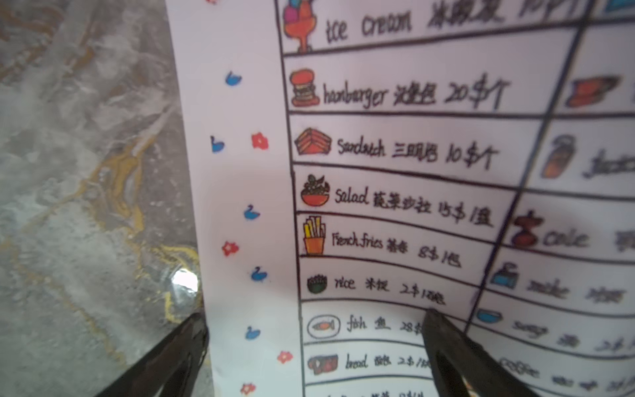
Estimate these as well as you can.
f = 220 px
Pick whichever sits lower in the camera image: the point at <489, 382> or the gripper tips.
The point at <489, 382>
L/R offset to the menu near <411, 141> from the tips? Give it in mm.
Right: 31 mm
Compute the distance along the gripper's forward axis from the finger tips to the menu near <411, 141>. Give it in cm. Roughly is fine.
Approximately 1 cm
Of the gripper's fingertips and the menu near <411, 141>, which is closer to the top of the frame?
The menu near <411, 141>
